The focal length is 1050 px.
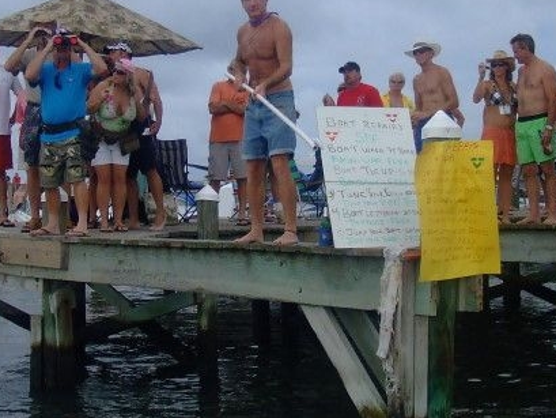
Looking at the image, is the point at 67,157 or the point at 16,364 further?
the point at 16,364

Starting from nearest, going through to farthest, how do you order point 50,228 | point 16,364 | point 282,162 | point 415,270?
point 415,270 < point 282,162 < point 50,228 < point 16,364

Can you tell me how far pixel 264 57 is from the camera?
7567mm

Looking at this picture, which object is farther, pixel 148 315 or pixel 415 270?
pixel 148 315

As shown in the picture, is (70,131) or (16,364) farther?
(16,364)

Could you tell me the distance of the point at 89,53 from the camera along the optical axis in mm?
8615

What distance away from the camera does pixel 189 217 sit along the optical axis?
1460 centimetres

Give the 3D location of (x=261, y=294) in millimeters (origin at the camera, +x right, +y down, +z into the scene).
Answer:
(-111, 568, 7089)

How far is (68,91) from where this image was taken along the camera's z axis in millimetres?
8660

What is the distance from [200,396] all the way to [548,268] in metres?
5.87

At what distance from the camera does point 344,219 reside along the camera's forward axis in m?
6.13

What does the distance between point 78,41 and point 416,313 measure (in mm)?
4222

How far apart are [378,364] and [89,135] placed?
3.64 meters

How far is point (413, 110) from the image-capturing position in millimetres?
10739

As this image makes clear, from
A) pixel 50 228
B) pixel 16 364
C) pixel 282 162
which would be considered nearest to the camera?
pixel 282 162

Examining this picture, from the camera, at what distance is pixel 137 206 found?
424 inches

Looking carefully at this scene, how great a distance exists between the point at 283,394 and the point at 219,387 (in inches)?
25.6

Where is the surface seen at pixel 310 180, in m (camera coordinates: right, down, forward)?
(0.42, -0.37, 13.70)

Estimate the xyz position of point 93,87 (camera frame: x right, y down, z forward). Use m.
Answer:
(-1.64, -1.07, 9.27)

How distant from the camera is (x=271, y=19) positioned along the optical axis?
24.9 ft

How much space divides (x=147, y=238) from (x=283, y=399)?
2.23m

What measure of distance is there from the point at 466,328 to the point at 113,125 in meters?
6.47

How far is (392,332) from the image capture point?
19.0ft
